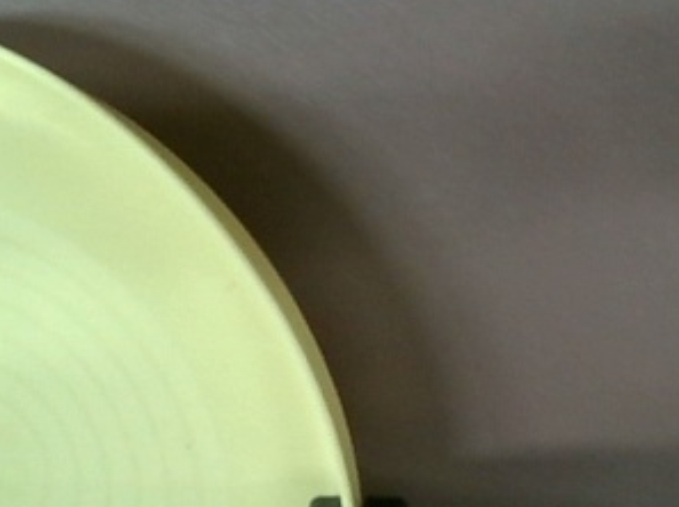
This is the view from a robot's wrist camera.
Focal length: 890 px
Estimate how far from the lens the spot at pixel (510, 181) is.
a: 290 mm
b: 37 mm
c: 74 mm
d: 147 mm
d: 147 mm
I want to know how far the spot at pixel (42, 183) is from the spot at pixel (616, 405).
a: 109 mm
b: 191 mm
a: 109 mm
Find the distance between the spot at pixel (229, 380) and the spot at pixel (545, 113).
a: 73 mm
b: 35 mm
a: 73 mm
Which of these two is further from the camera: the spot at pixel (30, 384), the spot at pixel (545, 113)?
a: the spot at pixel (30, 384)
b: the spot at pixel (545, 113)
a: the spot at pixel (30, 384)
